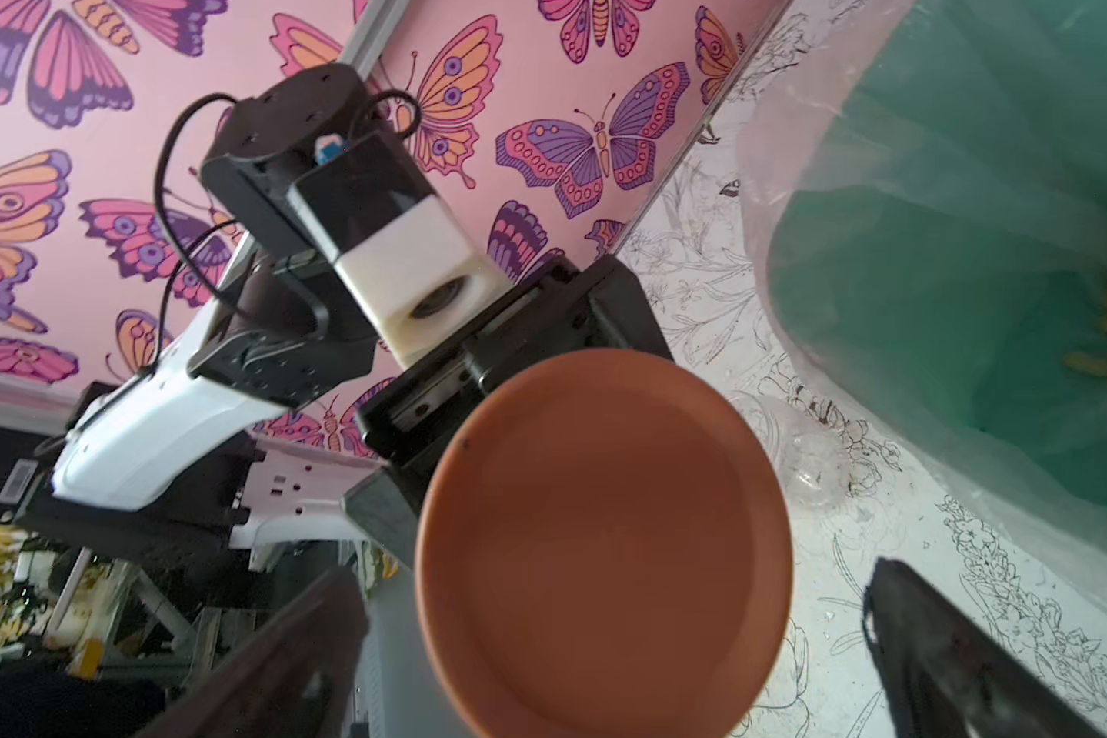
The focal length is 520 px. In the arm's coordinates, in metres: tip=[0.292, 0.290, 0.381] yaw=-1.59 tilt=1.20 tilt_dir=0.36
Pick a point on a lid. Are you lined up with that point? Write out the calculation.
Lid: at (605, 559)
Spot straight below the gripper: (676, 605)
Gap right in the image ≈ -0.010 m
Gap up in the image ≈ 0.008 m
Image right, in the arm's axes = (cos(yaw), sin(yaw)) = (cos(-1.59), sin(-1.59)) = (-0.019, -1.000)
Image up, in the arm's axes = (-sin(yaw), cos(yaw)) = (1.000, -0.019)
Move = gap right × image right + gap up × image up = -0.010 × (-0.019, -1.000) + 0.008 × (1.000, -0.019) = (0.008, 0.010) m
Target = tip + move = (0.292, 0.290) + (0.008, 0.010) = (0.300, 0.300) m
Length of the move = √(0.008² + 0.010²) = 0.013 m
Lined up (within 0.02 m)? 0.013 < 0.02, so yes
